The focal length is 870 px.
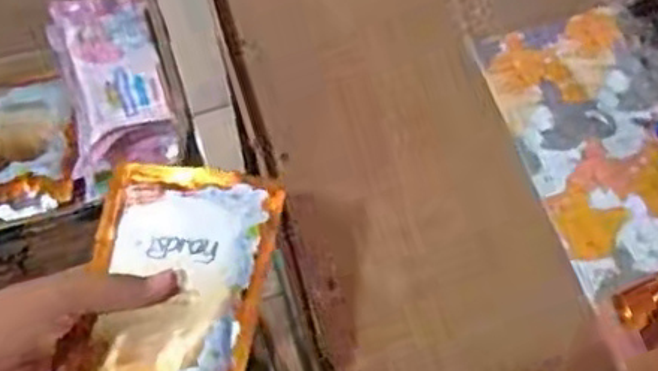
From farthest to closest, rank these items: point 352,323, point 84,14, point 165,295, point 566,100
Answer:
point 84,14 → point 566,100 → point 352,323 → point 165,295

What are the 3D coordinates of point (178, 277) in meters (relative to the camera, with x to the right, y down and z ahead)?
(-0.089, 0.054, 0.518)

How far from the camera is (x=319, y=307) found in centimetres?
68.8

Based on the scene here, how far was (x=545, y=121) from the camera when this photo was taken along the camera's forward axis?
754 millimetres

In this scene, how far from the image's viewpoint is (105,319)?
19.98 inches

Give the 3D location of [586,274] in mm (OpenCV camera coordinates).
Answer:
(205, 71, 698)

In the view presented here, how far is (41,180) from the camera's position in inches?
34.64

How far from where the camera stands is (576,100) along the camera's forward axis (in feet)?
2.49

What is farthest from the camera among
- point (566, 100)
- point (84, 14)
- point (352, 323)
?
point (84, 14)

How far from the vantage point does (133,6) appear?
87.8 cm

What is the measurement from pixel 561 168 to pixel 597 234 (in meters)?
0.06

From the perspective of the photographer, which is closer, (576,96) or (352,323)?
(352,323)

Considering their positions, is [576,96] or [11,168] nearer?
[576,96]

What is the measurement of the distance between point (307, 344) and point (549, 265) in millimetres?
206

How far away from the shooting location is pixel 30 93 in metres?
0.98

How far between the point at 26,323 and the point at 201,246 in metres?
0.11

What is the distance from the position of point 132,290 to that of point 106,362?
0.145 ft

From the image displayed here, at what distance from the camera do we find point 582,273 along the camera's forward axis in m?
0.70

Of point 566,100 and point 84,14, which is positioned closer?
point 566,100

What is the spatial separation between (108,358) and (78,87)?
41.5 cm

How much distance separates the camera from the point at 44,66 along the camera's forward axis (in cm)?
97.9

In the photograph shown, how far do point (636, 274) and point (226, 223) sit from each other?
1.124 ft

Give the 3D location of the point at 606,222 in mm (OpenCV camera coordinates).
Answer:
(225, 30, 711)
